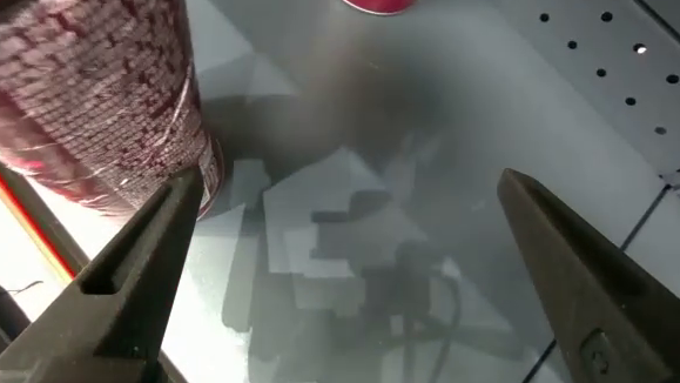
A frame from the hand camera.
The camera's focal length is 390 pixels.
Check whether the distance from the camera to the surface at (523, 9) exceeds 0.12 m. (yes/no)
yes
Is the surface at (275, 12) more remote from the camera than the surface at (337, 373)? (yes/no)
yes
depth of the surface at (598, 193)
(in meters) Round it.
0.26
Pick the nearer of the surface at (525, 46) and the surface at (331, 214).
surface at (331, 214)
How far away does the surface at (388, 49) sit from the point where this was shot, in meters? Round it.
0.25
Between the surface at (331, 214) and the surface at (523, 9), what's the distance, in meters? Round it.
0.18
